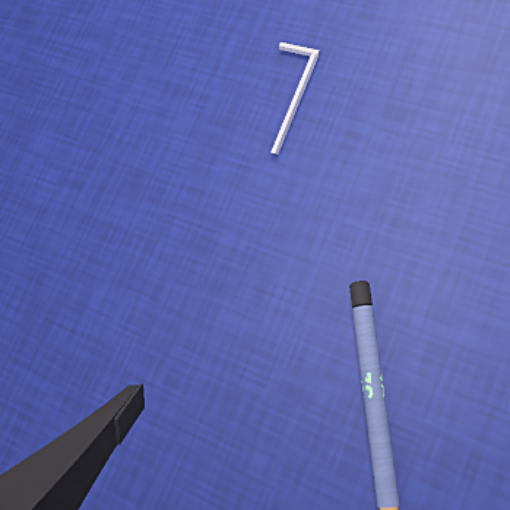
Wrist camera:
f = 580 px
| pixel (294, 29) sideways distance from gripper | 0.8 inches left |
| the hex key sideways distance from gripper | 0.6 inches left |
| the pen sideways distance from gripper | 0.8 inches right |
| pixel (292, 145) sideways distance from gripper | 0.7 inches left |
